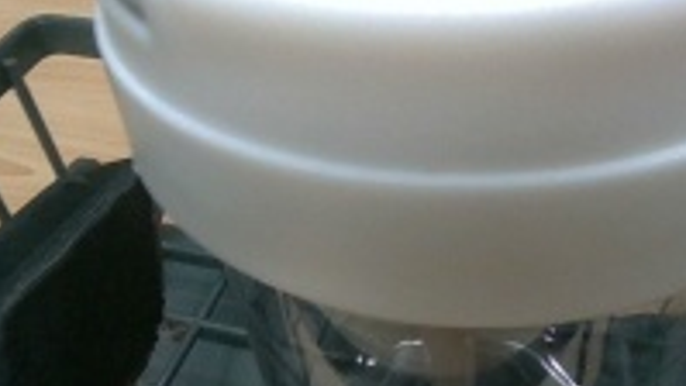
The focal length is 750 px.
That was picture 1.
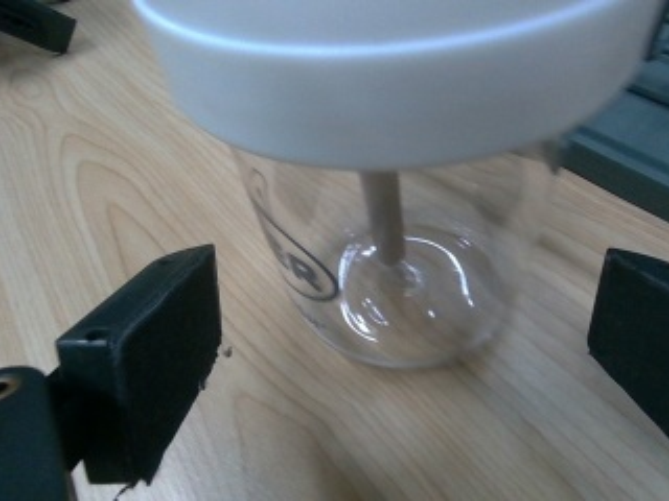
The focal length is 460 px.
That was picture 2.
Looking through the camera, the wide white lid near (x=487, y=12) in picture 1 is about 0.050m away.
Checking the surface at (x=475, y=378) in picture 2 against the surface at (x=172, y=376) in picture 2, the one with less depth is the surface at (x=172, y=376) in picture 2.
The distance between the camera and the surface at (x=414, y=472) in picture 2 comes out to 0.115m.
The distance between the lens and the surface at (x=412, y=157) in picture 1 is 0.049m.
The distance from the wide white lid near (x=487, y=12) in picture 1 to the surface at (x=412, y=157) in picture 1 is 0.011m.
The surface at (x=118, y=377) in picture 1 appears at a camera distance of 0.084m.
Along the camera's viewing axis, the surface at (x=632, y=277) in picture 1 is 0.054m out.
